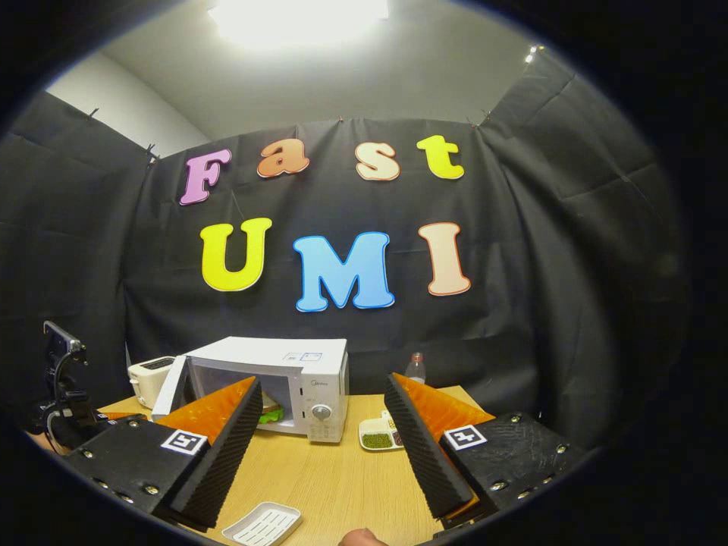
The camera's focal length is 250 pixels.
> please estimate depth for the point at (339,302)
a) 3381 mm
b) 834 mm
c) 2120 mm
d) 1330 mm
b
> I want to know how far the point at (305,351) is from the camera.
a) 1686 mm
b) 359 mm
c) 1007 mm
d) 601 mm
d
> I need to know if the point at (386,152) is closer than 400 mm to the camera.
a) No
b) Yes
a
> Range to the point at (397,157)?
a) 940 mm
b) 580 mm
a
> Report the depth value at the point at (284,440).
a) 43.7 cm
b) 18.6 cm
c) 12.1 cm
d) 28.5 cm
a
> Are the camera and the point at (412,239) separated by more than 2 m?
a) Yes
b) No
b
